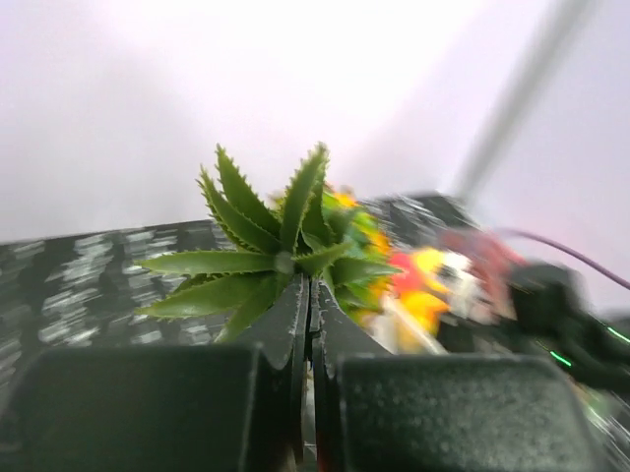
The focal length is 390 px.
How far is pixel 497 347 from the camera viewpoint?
0.428m

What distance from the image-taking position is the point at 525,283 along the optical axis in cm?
38.9

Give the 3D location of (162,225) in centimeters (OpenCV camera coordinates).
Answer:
(-28.8, -2.6, 71.8)

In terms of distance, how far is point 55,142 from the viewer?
0.535m

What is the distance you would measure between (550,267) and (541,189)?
1.799 ft

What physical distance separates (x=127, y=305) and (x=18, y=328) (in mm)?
137

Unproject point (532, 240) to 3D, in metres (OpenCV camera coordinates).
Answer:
(0.501, 0.002, 0.886)

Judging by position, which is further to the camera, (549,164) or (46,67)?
(549,164)

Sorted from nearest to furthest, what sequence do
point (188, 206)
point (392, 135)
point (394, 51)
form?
point (394, 51) → point (188, 206) → point (392, 135)

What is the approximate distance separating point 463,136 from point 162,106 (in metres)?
0.688

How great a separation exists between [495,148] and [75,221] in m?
0.914

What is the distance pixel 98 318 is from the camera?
556 mm

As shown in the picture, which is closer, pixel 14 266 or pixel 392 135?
pixel 14 266

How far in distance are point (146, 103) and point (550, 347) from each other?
0.601 metres

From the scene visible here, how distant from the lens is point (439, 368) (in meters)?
0.036

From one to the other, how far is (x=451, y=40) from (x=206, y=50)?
1.475 feet

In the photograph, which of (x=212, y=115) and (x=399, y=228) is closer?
(x=212, y=115)

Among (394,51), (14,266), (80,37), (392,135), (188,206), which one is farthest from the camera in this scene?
(392,135)

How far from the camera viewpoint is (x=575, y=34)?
73.9 centimetres

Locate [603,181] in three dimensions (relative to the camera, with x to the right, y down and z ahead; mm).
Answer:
(561, -114, 740)

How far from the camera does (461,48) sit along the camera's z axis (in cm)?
72.3

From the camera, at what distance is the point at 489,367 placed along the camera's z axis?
0.117 ft

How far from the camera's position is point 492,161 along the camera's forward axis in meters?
0.944
